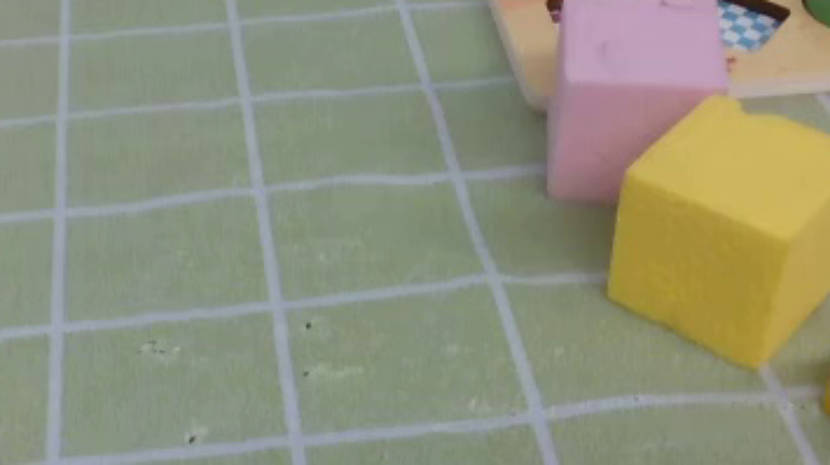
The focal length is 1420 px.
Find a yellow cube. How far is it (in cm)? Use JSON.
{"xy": [739, 209], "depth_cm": 28.8}
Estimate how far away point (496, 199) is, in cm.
35.1
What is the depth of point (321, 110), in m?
0.39
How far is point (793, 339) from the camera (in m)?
0.31
